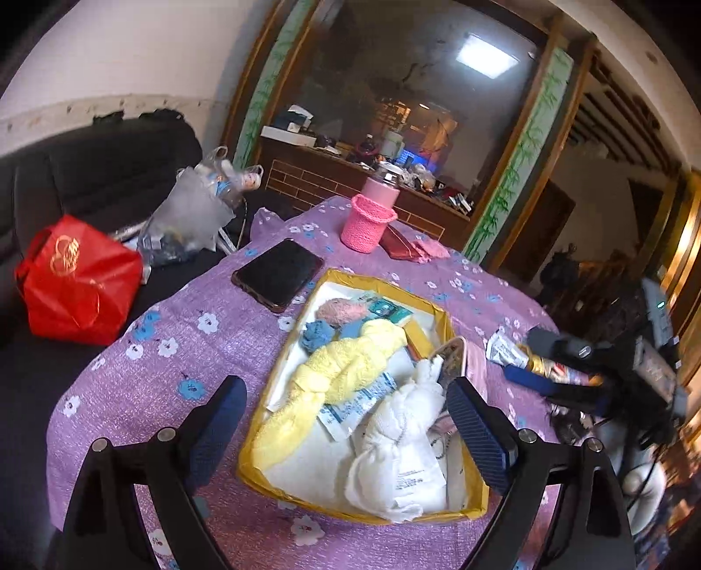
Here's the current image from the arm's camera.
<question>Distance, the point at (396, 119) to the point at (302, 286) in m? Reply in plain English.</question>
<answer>Best guess: 1.304 metres.</answer>
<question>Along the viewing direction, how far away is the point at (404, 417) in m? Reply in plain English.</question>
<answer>It's 0.182 metres away.</answer>
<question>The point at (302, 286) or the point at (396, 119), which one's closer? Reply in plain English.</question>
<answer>Should be the point at (302, 286).</answer>
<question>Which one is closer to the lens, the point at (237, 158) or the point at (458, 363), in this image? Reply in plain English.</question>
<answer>The point at (458, 363) is in front.</answer>
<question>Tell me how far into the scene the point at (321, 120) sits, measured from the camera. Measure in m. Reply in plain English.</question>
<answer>Its depth is about 1.251 metres.</answer>
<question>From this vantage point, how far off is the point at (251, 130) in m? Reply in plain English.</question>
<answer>About 1.271 metres from the camera.</answer>
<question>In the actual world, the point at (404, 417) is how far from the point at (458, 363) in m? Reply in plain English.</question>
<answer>That's roughly 0.087 metres.</answer>
